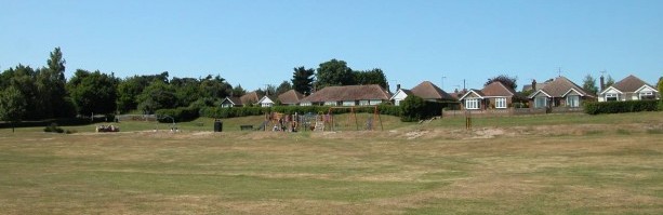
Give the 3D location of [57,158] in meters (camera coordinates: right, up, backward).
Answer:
(-17.55, -3.26, -42.69)

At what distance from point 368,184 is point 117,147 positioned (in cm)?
3308

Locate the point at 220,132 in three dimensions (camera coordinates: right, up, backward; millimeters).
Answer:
(-10961, -2448, -65500)

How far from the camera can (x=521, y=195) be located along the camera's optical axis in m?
18.5

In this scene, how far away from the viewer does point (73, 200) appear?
58.6 feet

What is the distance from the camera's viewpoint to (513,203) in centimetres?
1680

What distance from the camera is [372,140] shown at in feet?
170

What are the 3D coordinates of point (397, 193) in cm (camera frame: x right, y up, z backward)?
(197, -258, -1983)

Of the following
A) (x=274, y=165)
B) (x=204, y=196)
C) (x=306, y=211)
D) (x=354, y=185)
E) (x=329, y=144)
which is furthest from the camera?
(x=329, y=144)

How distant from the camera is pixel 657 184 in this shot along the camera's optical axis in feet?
68.1

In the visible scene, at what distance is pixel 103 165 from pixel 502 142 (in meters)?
25.5

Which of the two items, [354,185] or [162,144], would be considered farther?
[162,144]

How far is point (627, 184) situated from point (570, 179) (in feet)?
6.55

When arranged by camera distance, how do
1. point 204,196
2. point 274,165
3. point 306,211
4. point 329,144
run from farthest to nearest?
point 329,144
point 274,165
point 204,196
point 306,211

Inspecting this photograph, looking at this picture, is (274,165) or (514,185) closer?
(514,185)

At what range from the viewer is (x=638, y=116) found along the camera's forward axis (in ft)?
209

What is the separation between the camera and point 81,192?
2041cm

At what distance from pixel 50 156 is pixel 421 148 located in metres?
24.8

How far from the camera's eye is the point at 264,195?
19828 millimetres

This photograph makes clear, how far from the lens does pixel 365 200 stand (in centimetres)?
1803

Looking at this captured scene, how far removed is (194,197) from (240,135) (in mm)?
42608

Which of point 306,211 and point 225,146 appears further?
point 225,146

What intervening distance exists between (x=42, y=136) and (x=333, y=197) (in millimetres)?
55377
